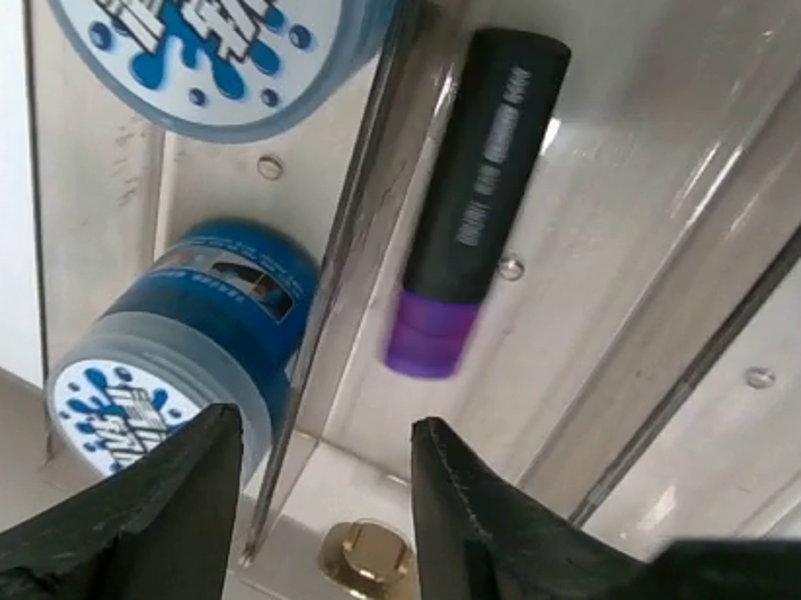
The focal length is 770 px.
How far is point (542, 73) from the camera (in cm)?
18.1
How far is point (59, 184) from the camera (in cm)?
26.9
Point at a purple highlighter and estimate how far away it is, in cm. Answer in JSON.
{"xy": [515, 67], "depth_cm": 18.1}
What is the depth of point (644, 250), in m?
0.21
